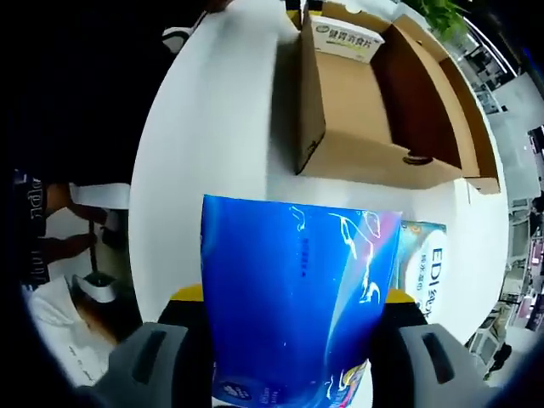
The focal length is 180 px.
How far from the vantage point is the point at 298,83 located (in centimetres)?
18.9

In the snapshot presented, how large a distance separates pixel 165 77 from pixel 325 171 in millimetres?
283

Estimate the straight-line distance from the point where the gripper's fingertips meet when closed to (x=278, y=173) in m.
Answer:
0.106

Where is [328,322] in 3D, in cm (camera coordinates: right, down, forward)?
(1.7, 4.5, 5.8)

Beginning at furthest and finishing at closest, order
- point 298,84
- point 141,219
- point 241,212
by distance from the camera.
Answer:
point 298,84
point 141,219
point 241,212

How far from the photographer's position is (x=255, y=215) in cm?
6.1

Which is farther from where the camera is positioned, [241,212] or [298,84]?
[298,84]

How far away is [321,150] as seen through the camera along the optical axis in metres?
0.117

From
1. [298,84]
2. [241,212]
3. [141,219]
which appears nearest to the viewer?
[241,212]

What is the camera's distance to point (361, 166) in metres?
0.137

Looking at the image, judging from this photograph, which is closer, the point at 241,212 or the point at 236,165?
the point at 241,212

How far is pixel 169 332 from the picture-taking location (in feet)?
0.159

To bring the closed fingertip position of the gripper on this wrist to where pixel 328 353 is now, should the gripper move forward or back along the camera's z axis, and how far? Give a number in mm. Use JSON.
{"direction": "back", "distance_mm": 71}

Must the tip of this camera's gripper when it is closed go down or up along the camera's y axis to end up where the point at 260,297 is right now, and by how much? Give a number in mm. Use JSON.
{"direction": "up", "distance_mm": 23}

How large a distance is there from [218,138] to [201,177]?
0.153 feet

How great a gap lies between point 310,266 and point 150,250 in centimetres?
18.7

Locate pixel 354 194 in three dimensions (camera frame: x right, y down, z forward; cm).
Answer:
(7.7, -1.5, 18.9)

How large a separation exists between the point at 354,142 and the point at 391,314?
0.099 metres

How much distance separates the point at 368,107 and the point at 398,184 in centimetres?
11.8

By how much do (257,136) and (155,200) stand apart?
0.135m

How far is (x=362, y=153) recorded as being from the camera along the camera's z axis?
0.371 feet

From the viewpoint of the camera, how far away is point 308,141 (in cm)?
12.9

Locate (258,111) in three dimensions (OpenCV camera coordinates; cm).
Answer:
(-3.0, -11.2, 18.6)

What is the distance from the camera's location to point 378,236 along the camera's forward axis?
64 millimetres

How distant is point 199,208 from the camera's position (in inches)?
6.61

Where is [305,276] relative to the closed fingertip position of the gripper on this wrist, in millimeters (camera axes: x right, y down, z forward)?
(-4, -31, -68)

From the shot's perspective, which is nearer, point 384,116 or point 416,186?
point 416,186
